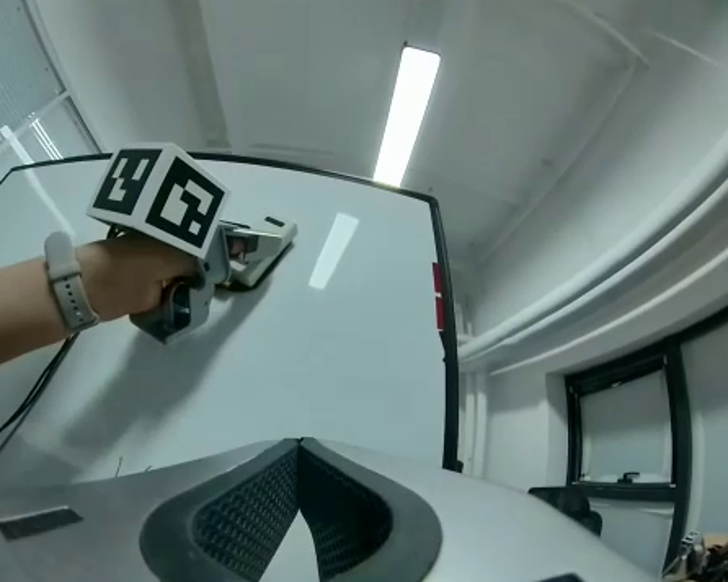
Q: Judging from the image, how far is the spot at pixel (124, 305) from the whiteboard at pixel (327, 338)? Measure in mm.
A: I'd say 212mm.
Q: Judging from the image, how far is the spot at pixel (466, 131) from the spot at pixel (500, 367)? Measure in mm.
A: I'd say 2098mm.
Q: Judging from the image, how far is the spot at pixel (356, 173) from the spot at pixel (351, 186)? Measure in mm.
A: I'd say 1797mm.
